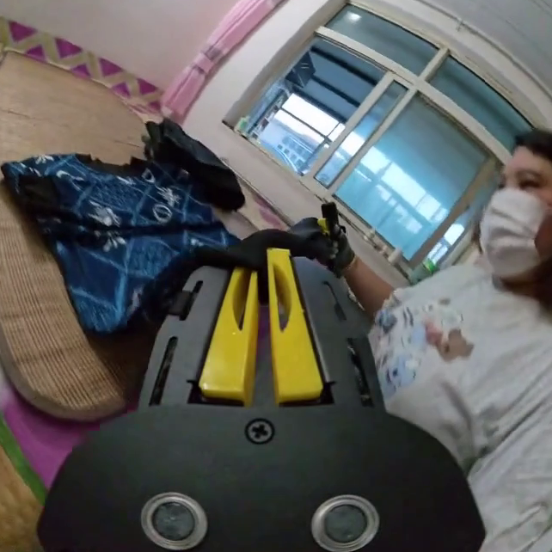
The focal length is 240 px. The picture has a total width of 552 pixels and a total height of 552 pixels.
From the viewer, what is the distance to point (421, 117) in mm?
1402

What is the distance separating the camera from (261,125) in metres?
1.87

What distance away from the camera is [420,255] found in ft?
5.57

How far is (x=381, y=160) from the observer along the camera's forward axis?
63.15 inches

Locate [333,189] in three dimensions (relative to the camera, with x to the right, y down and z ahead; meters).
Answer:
(0.442, -0.650, 1.733)

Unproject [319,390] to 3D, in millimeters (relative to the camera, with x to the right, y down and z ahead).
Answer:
(13, 33, 66)

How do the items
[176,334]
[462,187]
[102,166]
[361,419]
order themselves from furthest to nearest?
[462,187]
[102,166]
[176,334]
[361,419]

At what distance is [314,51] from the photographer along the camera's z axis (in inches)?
60.85

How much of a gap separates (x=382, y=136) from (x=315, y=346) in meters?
1.99

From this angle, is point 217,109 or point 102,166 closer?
point 102,166

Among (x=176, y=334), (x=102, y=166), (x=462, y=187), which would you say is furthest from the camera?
(x=462, y=187)

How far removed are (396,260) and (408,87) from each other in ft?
4.54

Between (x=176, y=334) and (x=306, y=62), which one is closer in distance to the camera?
(x=176, y=334)

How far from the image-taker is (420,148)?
1.48 m

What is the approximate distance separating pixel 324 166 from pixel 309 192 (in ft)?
1.00

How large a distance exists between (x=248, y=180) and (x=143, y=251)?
1.44 meters

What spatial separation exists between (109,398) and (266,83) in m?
2.30

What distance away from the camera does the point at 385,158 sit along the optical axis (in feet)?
5.22

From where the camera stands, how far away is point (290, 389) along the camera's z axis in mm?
66

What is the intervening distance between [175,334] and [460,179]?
6.972 feet

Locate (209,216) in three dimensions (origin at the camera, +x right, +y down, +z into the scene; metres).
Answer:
(-0.222, -0.196, 0.767)

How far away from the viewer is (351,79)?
1537 millimetres
